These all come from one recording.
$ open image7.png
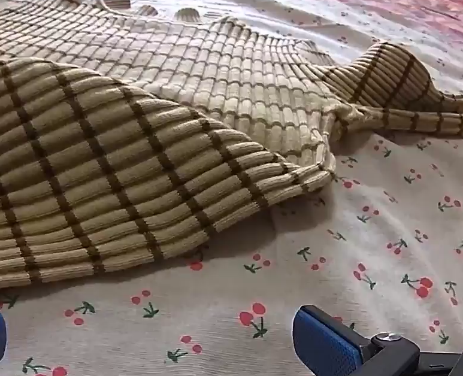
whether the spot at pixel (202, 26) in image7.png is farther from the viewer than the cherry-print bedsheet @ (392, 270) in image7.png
yes

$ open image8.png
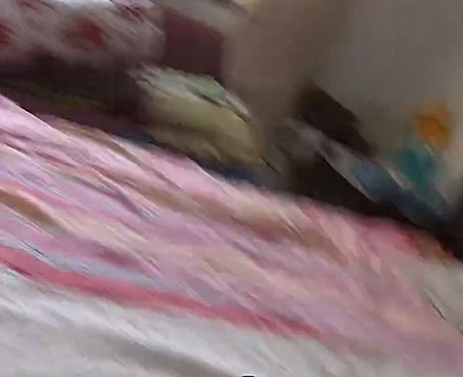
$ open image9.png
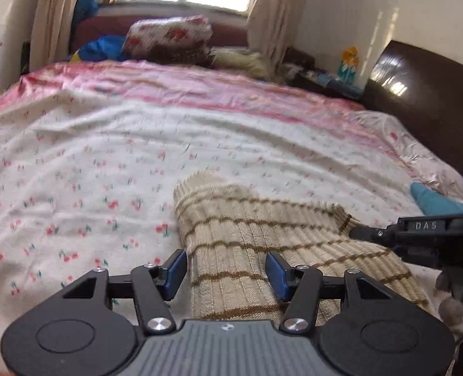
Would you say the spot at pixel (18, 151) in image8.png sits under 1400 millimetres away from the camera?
yes

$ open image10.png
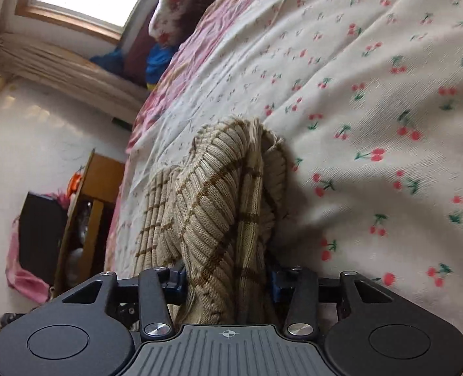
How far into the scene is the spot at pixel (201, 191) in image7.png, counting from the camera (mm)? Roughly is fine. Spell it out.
two hundred eighteen millimetres

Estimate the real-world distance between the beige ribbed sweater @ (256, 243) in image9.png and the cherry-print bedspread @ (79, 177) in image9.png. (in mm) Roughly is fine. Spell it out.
two hundred twenty-one millimetres

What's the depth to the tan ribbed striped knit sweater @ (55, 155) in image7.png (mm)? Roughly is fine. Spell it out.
two hundred seventeen millimetres

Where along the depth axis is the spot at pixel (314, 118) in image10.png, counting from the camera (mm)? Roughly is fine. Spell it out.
one hundred sixty-five millimetres

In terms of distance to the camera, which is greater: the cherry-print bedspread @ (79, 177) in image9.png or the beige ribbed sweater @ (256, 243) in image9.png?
the cherry-print bedspread

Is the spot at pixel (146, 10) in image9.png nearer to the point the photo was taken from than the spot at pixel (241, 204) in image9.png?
no

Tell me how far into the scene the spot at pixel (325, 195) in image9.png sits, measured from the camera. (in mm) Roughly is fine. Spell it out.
three hundred forty-four millimetres

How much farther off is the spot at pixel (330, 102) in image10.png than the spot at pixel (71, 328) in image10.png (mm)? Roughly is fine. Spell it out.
one hundred six millimetres

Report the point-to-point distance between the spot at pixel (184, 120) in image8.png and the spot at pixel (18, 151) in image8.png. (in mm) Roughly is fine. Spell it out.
eight hundred fifty-four millimetres

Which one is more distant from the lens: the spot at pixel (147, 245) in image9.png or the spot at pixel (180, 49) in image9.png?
the spot at pixel (180, 49) in image9.png

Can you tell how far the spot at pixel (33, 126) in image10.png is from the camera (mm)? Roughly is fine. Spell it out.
one thousand seven hundred thirty-two millimetres

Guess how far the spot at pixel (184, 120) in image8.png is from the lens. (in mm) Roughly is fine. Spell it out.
one thousand six hundred eighty-four millimetres

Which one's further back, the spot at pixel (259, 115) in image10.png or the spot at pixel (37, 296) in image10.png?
the spot at pixel (37, 296) in image10.png

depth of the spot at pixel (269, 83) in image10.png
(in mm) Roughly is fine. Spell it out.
two hundred forty-four millimetres

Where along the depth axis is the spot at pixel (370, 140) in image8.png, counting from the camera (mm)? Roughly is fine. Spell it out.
two thousand three hundred twelve millimetres

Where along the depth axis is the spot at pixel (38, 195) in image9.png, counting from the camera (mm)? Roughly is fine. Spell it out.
one hundred ninety-two millimetres

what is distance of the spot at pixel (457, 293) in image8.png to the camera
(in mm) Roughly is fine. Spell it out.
one thousand ninety-one millimetres

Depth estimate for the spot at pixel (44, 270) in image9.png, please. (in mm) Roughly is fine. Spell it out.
one hundred thirty-one millimetres

